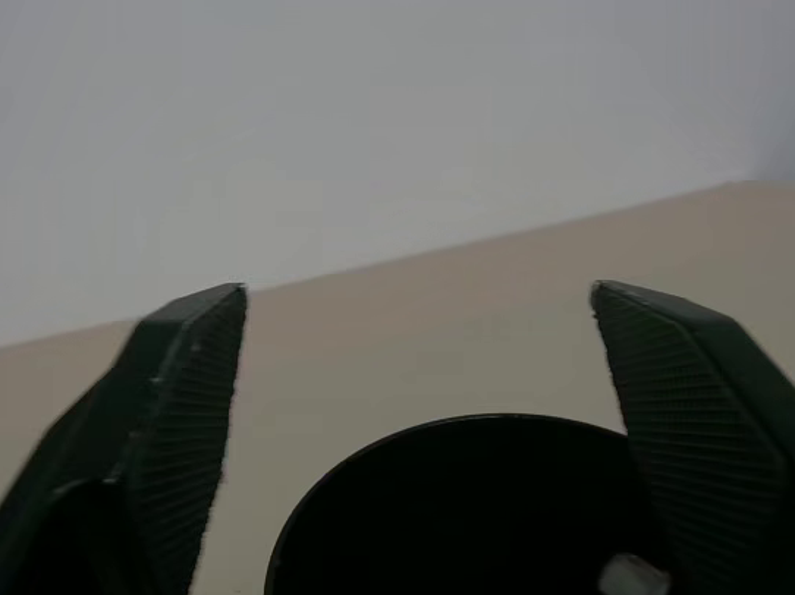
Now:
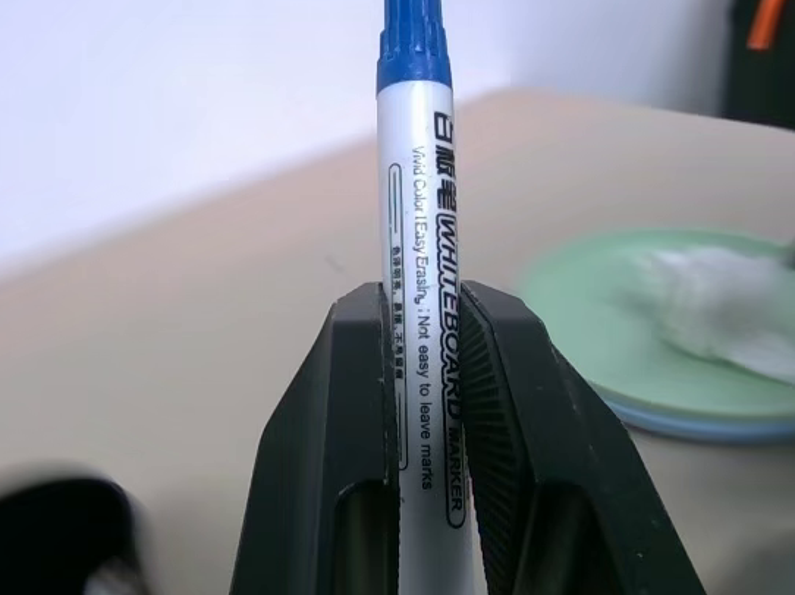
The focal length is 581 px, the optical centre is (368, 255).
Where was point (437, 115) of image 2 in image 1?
moved
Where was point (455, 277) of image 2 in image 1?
moved
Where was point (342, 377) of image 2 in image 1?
on the gripper
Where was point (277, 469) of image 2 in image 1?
on the gripper
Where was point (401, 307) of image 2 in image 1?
moved
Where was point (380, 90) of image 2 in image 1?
moved
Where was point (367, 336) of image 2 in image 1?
on the gripper
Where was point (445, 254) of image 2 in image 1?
moved
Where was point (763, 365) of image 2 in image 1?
out of view
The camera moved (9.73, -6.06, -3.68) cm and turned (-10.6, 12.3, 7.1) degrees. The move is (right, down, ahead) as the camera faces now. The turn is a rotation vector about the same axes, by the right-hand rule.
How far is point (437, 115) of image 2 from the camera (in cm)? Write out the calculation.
Match in image 1: it moved, so can't triangulate
Estimated depth: about 9.9 cm
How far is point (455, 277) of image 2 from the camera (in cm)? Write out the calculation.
Match in image 1: it moved, so can't triangulate
Estimated depth: about 9.3 cm
